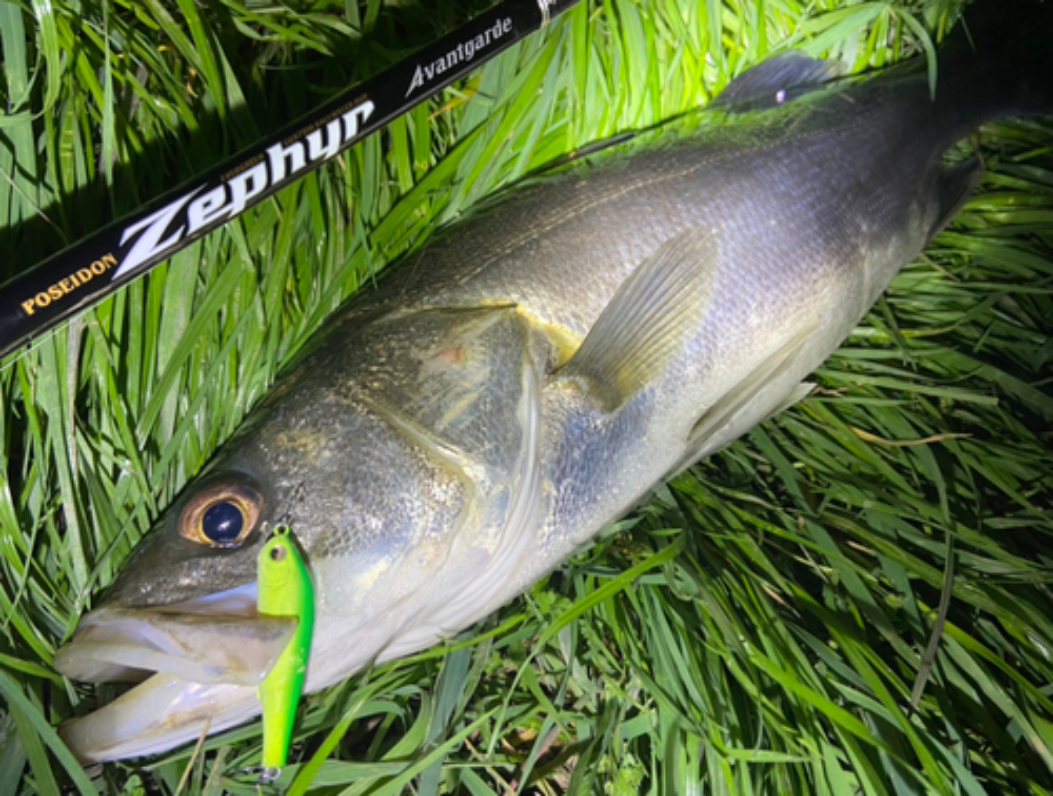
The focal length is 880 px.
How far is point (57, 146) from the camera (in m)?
0.337
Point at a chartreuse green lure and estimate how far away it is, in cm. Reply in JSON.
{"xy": [293, 660], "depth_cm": 26.6}
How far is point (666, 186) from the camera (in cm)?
34.1
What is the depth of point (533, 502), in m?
0.299
